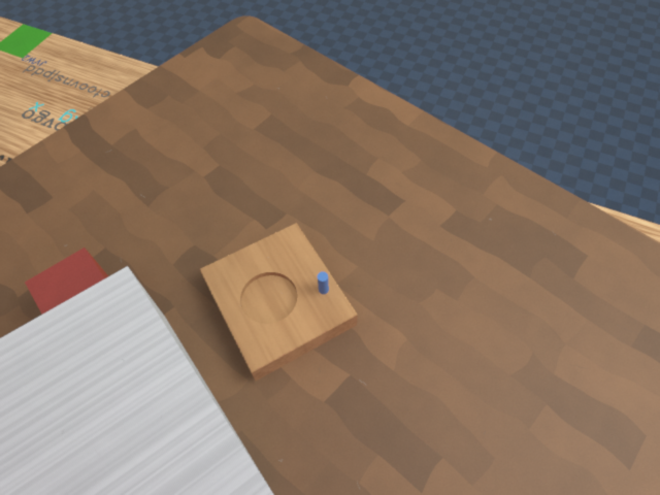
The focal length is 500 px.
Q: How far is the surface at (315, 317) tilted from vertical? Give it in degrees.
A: 90
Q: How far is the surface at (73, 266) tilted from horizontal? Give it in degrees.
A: 0
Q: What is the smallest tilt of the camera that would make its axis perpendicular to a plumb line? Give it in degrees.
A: 58
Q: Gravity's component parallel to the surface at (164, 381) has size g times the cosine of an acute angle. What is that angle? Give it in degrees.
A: 63
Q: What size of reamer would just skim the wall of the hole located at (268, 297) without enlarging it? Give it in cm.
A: 3
